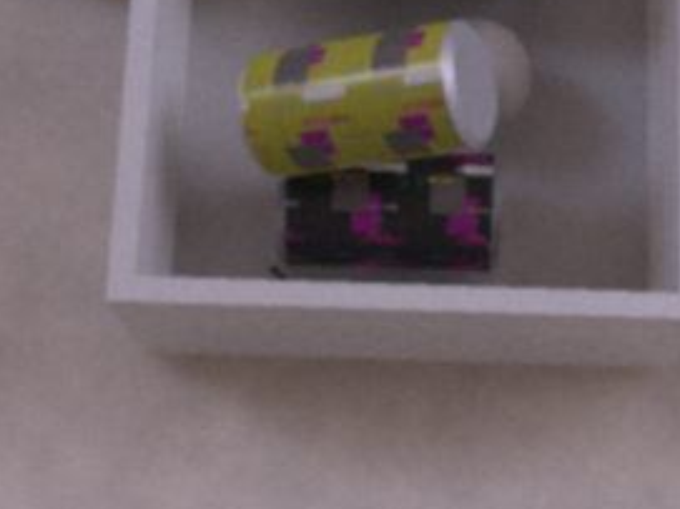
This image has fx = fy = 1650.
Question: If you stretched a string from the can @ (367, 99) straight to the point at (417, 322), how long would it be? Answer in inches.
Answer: 4.6 in

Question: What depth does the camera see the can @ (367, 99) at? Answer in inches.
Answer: 32.6 in

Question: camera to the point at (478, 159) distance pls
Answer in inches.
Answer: 35.8 in

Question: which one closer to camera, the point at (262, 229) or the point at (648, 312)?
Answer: the point at (648, 312)

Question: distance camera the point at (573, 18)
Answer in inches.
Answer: 39.0 in

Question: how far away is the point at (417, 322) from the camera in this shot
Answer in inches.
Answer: 33.5 in

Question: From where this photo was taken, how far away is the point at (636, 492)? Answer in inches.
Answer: 36.0 in

